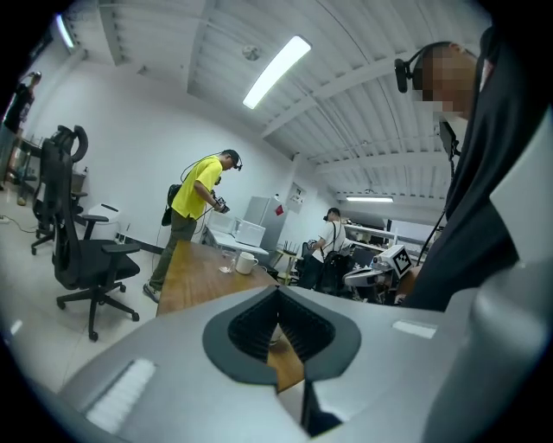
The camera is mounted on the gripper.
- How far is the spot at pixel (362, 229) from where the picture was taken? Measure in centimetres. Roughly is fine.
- About 301 centimetres.
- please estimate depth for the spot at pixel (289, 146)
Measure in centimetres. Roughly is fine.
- Somewhere near 270 centimetres.
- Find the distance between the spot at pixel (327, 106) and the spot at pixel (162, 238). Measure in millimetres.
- Roughly 3154 millimetres.
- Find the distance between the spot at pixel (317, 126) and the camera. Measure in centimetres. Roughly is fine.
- That's 187 centimetres.
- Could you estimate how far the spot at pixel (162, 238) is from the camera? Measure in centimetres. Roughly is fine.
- 165 centimetres, roughly.
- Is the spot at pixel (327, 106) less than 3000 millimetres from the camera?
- yes
